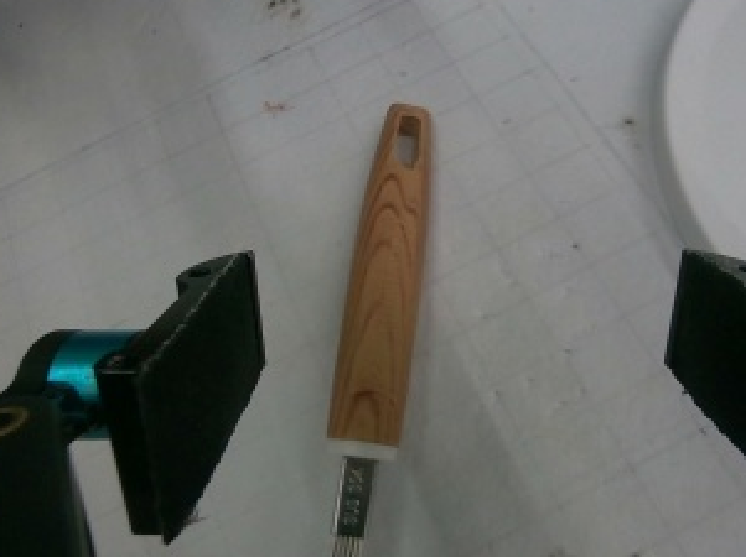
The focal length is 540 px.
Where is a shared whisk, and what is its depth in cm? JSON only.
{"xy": [385, 298], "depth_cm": 16.0}
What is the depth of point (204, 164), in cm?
21.1
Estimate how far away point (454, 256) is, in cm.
18.2
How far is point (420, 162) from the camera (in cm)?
18.3
